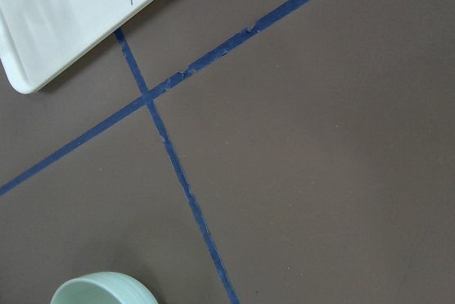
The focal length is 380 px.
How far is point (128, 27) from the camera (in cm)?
38.5
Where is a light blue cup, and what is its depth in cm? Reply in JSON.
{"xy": [102, 283], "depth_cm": 35.6}
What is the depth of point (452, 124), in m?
0.272
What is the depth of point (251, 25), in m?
0.329
